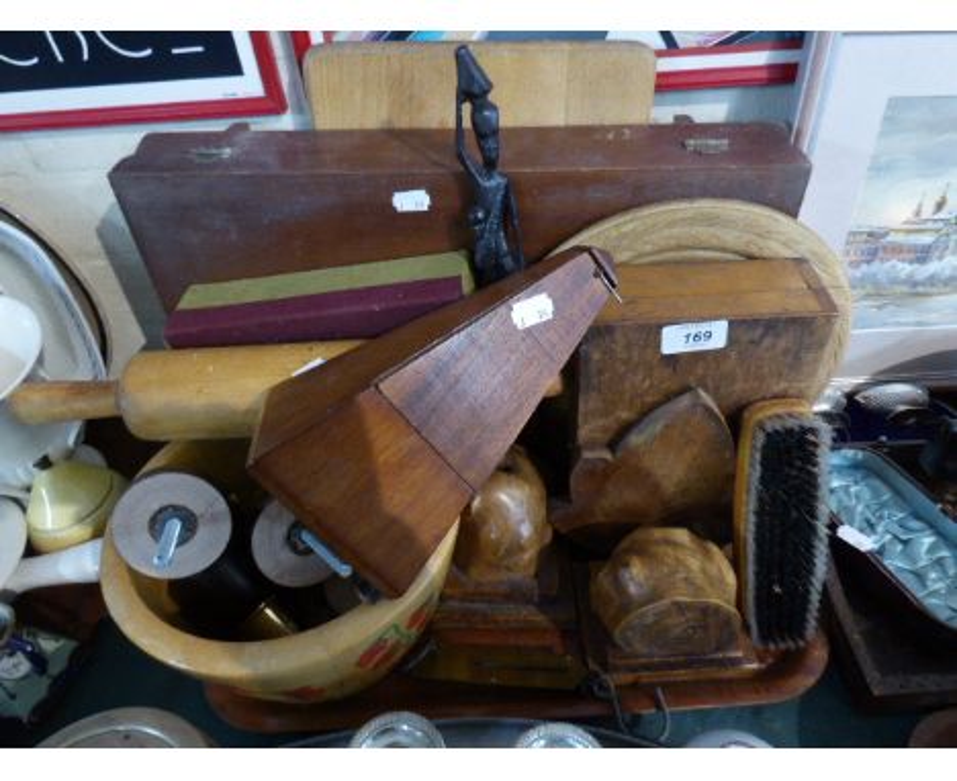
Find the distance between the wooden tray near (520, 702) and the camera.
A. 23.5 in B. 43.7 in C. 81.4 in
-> A.
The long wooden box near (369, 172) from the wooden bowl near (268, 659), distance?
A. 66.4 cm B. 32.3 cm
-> B.
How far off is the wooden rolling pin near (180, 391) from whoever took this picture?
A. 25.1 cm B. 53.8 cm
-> B.
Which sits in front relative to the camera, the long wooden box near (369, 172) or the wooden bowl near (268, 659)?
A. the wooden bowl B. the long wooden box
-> A.
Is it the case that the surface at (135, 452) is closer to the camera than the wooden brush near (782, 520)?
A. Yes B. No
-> B.
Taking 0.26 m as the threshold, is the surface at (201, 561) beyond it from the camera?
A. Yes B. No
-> A.
